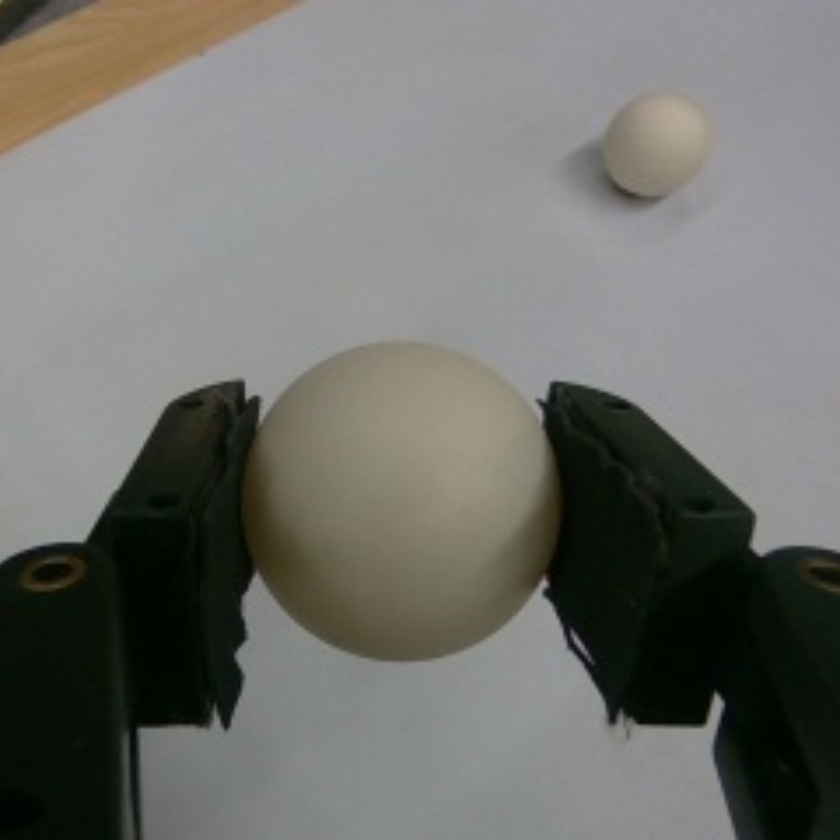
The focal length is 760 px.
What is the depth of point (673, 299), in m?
0.29
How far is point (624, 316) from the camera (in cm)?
29.1
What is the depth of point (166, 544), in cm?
7.4
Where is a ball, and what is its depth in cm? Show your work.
Pixel: (656, 138)
Edge pixels: (603, 145), (708, 145)
Apparent span = 708 - 603 = 105 px
Physical span ~ 3.9 cm
Depth = focal length * physical span / apparent span = 760 * 3.9 / 105 = 28.2 cm
